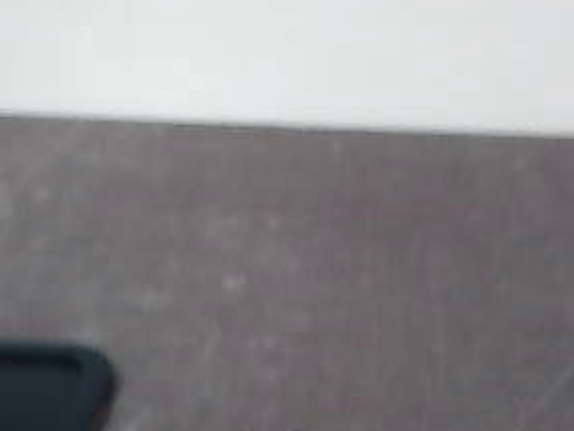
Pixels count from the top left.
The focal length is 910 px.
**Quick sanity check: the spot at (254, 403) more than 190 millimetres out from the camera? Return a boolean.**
true

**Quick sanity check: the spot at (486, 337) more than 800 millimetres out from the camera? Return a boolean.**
false

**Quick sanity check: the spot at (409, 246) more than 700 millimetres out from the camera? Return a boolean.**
false

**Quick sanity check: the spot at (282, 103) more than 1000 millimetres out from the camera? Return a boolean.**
false

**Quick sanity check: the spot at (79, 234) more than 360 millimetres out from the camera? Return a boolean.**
true

